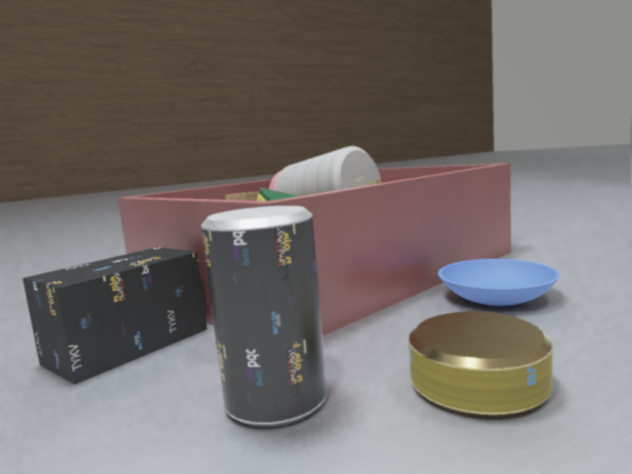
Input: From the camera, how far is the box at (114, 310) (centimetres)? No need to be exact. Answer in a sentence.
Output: As far as I can tell, the box at (114, 310) is 37 centimeters from the camera.
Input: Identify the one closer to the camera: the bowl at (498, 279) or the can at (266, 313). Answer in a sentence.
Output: Depth-wise, of the bowl at (498, 279) and the can at (266, 313), the nearer is the can.
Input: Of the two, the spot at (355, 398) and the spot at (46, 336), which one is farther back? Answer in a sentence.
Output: Given the spot at (355, 398) and the spot at (46, 336), the farther one from the lens is the spot at (46, 336).
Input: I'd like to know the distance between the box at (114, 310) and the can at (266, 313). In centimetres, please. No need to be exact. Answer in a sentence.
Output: The straight-line distance between the box at (114, 310) and the can at (266, 313) is 17 centimeters.
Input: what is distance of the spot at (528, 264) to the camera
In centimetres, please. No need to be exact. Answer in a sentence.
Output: The distance from the camera to the spot at (528, 264) is 49 centimeters.
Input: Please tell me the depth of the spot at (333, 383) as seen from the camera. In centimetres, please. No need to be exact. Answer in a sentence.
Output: Looking through the camera, the spot at (333, 383) is about 32 centimeters away.
